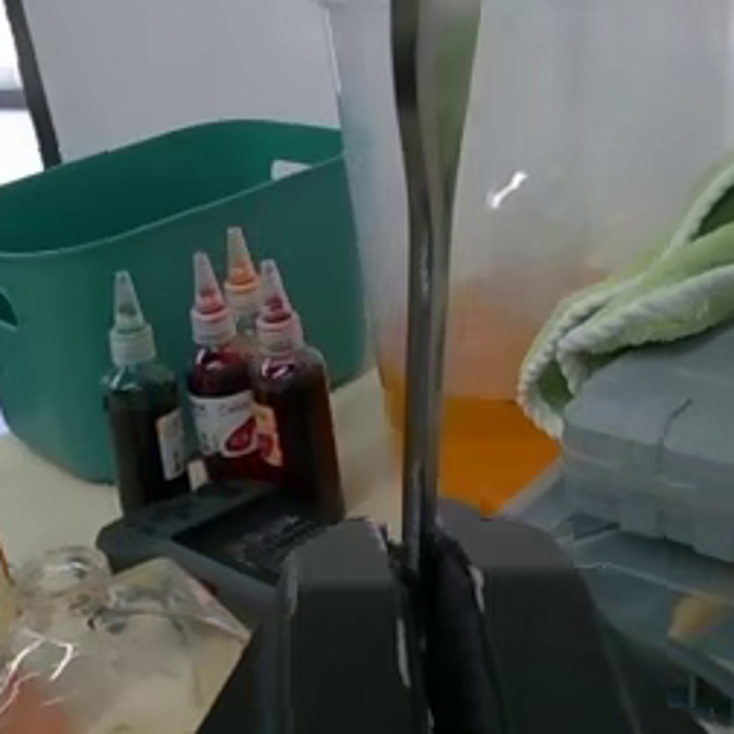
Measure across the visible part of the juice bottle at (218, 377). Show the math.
Physical size ≈ 11.4 cm
Edge pixels: (202, 254), (232, 479)
Size in the image = sqrt((232 - 202)^2 + (479 - 254)^2) = 227 px
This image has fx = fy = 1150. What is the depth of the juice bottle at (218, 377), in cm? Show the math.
Distance from the camera = focal length * physical size / size in the image = 1150 * 11.4 / 227 = 57.8 cm
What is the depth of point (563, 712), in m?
0.07
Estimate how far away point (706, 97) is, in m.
0.48
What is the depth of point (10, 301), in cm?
61.9
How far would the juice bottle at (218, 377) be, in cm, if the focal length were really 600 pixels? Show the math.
Distance from the camera = focal length * physical size / size in the image = 600 * 11.4 / 227 = 30.1 cm
